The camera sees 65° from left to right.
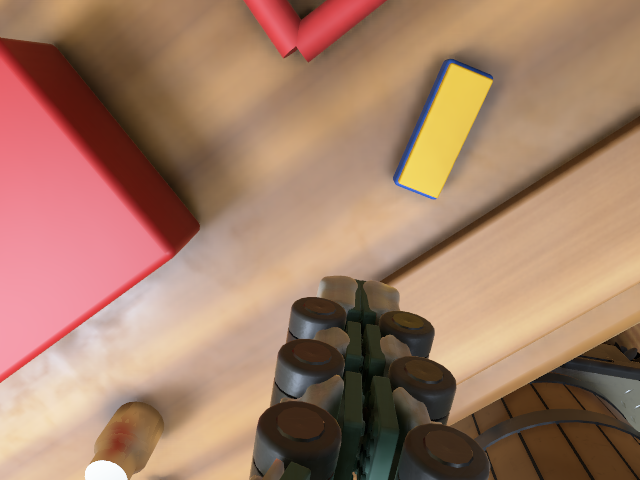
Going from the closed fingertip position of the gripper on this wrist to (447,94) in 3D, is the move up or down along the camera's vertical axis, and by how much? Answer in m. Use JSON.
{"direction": "up", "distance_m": 0.091}

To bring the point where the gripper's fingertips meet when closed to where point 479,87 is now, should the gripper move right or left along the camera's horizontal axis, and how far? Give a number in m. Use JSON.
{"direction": "right", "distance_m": 0.058}

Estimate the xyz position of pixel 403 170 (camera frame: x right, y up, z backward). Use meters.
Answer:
(0.038, 0.032, -0.228)

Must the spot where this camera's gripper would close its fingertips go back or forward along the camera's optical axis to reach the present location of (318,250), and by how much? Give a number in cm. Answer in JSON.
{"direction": "forward", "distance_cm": 11.1}

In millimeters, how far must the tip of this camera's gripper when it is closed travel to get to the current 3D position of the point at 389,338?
24

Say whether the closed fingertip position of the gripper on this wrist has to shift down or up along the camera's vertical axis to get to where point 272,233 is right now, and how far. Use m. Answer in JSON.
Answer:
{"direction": "up", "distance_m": 0.031}

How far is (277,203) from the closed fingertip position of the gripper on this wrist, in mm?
119

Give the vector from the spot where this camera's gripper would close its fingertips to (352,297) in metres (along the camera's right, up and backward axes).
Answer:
(-0.001, 0.011, 0.003)

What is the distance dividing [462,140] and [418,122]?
22 millimetres

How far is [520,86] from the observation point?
0.229 m

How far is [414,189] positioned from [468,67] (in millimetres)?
57

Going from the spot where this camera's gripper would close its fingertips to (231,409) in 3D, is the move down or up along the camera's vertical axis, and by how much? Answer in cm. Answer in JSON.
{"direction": "down", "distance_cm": 7.0}

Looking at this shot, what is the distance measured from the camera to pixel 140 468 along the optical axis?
0.890 ft

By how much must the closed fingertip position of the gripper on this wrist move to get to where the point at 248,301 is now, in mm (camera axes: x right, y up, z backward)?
(-49, -5, -122)

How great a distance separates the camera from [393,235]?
25.3cm

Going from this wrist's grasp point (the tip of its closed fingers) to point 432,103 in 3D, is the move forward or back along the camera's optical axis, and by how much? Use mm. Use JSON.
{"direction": "forward", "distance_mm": 73}

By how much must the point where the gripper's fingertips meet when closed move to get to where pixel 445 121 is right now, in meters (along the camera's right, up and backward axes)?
(0.045, 0.080, -0.073)

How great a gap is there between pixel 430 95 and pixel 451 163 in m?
0.032

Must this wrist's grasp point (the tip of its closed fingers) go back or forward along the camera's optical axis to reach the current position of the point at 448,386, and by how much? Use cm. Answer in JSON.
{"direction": "back", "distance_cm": 4.1}

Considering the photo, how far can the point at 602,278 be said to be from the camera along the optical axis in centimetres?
24.2
